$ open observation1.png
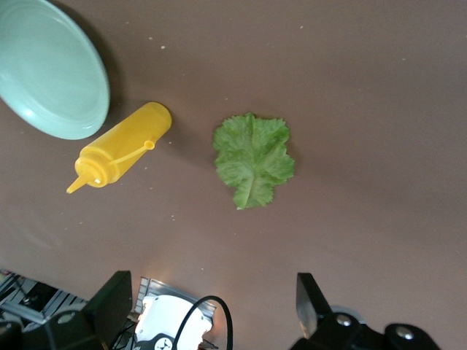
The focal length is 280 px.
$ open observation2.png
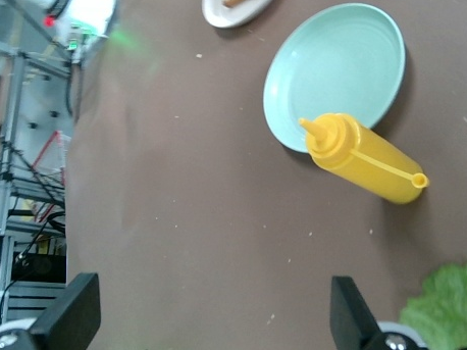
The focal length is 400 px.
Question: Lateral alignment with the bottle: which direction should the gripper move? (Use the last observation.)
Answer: right

